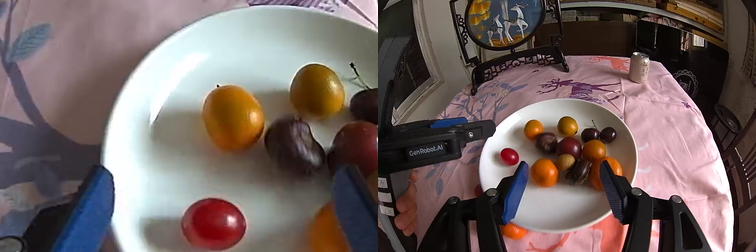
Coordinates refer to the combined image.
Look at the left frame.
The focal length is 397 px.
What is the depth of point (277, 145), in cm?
22.6
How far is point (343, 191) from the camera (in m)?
0.112
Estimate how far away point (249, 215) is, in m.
0.217
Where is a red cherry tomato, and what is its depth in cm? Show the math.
Pixel: (214, 224)
Opposite edges: (180, 224), (247, 224)
Size in the image = 247 − 180 = 67 px
Real size ≈ 3.3 cm
Distance from the camera = focal length × real size / size in the image = 397 × 3.3 / 67 = 19.6 cm
